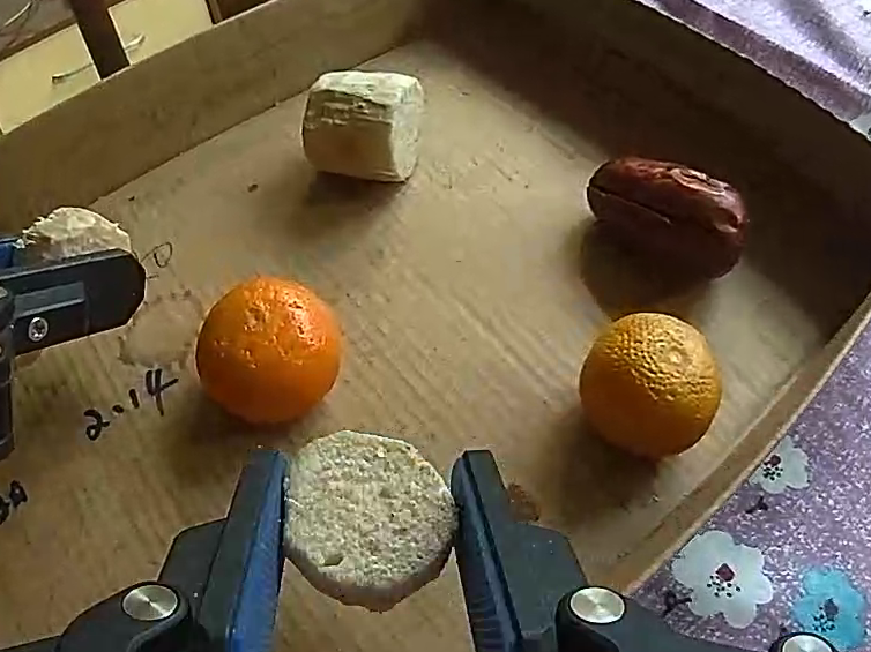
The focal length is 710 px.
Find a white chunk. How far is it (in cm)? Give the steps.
Position in the image: (363, 120)
Edge pixels: (357, 177), (367, 71)
Span in pixels = √((367 − 357)² + (177 − 71)²) = 106 px
Real span ≈ 3.2 cm
Depth = focal length × real span ÷ span in pixels = 710 × 3.2 ÷ 106 = 21.4 cm
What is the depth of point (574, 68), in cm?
24.9
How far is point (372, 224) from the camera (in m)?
0.213
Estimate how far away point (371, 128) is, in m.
0.199
